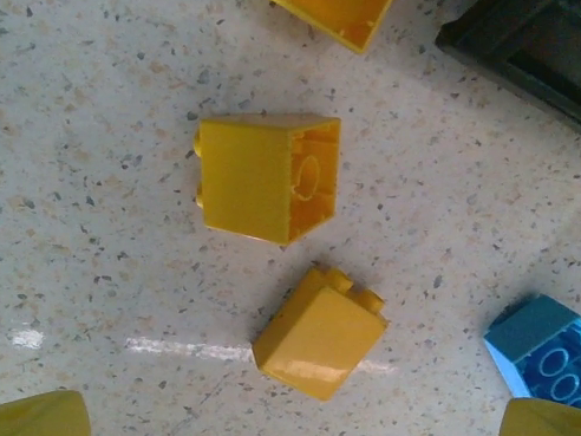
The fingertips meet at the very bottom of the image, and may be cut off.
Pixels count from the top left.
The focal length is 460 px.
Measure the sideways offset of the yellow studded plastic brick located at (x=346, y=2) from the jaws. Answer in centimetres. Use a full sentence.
To line the gripper up with the yellow studded plastic brick located at (x=346, y=2), it needs to move 1.3 cm right.
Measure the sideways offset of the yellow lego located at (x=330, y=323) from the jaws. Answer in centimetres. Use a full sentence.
To line the gripper up with the yellow lego located at (x=330, y=323), it needs to move 1.2 cm right.
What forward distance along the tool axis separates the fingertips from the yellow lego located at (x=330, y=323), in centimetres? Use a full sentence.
For the fingertips to be even with the yellow lego located at (x=330, y=323), the arm must advance 6.1 cm.
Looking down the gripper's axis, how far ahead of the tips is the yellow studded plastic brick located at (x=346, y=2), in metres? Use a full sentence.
The fingertips would draw level with the yellow studded plastic brick located at (x=346, y=2) after a forward move of 0.064 m.
